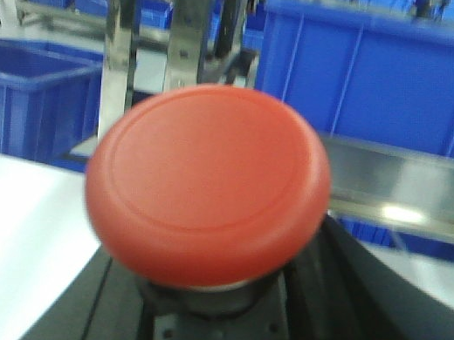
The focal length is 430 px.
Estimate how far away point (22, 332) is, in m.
0.404
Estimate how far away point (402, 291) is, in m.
0.077
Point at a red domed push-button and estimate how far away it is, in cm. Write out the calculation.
Position in the image: (209, 180)
Opposite edges: (86, 186), (329, 186)
Apparent size = 329 - 86 = 243 px
True size: about 4.2 cm
Depth = focal length * true size / apparent size = 430 * 4.2 / 243 = 7.4 cm
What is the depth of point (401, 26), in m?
0.463
